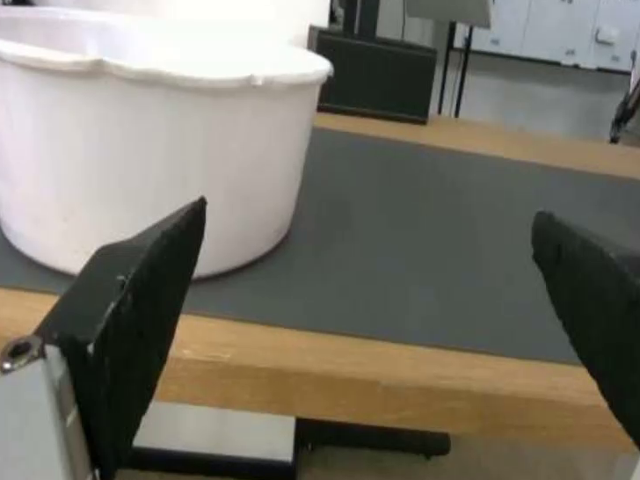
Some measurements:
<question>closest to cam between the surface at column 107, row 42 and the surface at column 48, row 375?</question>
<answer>surface at column 48, row 375</answer>
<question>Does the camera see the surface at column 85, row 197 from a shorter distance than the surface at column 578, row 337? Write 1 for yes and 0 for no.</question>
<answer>0</answer>
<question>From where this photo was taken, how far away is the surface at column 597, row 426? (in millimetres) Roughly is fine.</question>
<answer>231</answer>
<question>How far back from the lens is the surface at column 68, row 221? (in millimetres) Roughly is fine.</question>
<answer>231</answer>
